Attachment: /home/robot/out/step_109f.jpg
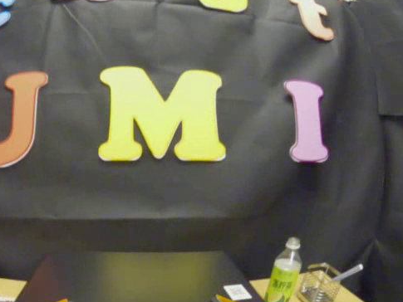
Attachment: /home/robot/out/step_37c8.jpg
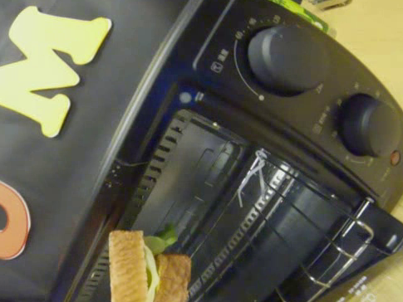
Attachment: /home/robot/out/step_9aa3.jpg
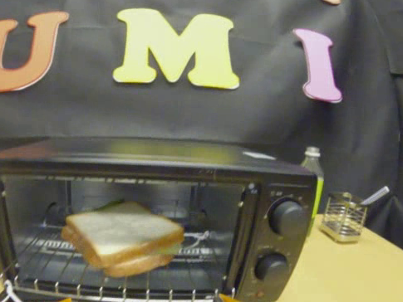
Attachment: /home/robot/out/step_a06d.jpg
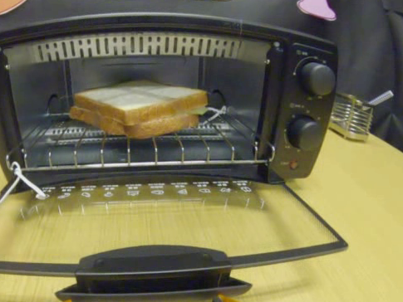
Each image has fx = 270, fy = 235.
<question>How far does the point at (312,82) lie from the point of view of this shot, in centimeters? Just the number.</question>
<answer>22.8</answer>
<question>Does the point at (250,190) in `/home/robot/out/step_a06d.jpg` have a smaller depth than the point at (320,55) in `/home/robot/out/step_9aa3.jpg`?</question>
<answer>Yes</answer>
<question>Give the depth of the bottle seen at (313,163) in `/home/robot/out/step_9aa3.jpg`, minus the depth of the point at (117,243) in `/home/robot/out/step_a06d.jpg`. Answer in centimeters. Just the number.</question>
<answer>31.0</answer>
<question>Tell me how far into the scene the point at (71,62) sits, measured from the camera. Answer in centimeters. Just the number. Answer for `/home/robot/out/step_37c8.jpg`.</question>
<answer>53.4</answer>
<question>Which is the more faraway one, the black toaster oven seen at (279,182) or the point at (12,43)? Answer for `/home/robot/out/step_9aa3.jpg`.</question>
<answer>point at (12,43)</answer>
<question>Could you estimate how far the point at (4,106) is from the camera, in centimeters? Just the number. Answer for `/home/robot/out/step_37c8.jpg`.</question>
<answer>51.6</answer>
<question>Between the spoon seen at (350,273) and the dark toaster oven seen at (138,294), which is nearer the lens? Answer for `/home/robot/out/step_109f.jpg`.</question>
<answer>dark toaster oven</answer>
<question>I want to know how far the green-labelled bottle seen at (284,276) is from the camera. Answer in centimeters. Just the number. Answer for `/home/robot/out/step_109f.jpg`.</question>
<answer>47.3</answer>
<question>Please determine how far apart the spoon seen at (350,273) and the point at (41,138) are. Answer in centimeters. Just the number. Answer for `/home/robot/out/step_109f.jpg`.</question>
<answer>86.8</answer>
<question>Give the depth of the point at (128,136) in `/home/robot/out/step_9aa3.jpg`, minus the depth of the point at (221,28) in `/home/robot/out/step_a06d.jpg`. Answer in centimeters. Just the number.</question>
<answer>46.7</answer>
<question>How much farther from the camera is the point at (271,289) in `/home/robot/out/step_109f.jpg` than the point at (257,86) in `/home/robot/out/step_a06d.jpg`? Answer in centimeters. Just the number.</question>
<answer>22.8</answer>
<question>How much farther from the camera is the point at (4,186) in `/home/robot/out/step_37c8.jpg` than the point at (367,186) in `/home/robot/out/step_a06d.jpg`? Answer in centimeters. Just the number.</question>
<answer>19.4</answer>
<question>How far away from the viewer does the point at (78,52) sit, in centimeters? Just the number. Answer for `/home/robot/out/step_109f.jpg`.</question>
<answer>64.1</answer>
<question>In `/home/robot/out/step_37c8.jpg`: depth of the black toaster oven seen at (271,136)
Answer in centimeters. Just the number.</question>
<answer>11.7</answer>
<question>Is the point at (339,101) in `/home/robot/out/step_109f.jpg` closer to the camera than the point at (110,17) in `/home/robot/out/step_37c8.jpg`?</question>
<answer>No</answer>
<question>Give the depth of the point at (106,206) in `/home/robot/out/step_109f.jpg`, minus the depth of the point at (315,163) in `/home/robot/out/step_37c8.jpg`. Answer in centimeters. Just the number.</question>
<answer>50.9</answer>
